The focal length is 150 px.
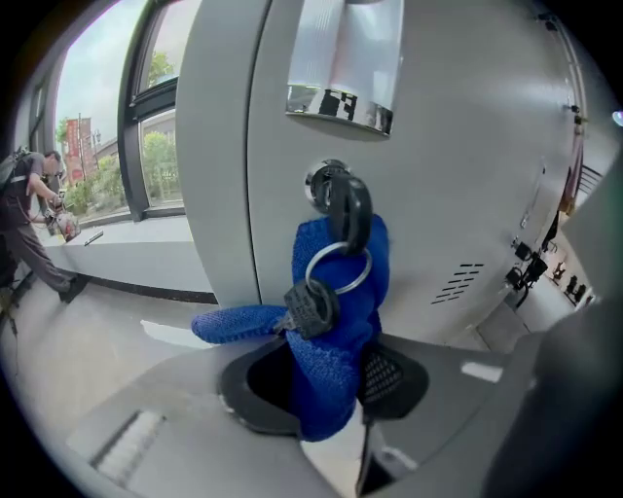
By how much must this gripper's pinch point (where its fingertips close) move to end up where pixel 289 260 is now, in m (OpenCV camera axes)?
(-0.023, -0.048, -0.021)

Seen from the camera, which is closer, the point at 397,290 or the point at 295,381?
the point at 295,381

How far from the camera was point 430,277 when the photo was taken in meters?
0.114

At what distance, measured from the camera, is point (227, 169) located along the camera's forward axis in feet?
0.198

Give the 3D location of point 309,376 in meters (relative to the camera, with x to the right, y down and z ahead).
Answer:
(-0.003, 0.075, 0.072)

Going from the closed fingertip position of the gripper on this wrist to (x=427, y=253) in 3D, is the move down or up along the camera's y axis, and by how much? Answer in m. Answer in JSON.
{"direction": "up", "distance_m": 0.052}

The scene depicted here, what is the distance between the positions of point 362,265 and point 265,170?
67 mm

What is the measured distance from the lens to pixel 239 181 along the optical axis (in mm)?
64

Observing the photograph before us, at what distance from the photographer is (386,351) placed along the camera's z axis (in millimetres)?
61

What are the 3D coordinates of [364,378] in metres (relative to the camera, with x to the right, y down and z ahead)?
(0.031, 0.080, 0.072)

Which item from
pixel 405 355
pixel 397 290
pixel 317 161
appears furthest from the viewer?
pixel 397 290

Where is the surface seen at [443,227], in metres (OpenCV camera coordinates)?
(0.093, -0.018, 0.086)

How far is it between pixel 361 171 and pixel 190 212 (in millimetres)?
105

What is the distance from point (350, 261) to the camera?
7.2 centimetres

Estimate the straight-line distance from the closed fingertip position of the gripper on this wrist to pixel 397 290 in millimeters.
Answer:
68

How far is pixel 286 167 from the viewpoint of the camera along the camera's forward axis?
0.203 feet

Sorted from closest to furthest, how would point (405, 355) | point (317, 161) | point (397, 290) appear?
point (405, 355)
point (317, 161)
point (397, 290)

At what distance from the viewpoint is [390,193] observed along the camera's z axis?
0.236 ft

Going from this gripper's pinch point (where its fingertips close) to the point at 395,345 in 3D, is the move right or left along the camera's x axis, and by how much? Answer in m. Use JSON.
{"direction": "right", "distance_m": 0.035}

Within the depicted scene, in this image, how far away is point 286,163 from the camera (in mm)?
61

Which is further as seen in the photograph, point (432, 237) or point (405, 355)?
point (432, 237)

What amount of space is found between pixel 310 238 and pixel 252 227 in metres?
0.034

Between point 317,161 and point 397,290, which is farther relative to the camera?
point 397,290

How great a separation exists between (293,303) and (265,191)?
63mm

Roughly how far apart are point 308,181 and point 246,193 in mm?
35

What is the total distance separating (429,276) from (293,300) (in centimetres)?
12.1

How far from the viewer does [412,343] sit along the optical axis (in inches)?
2.49
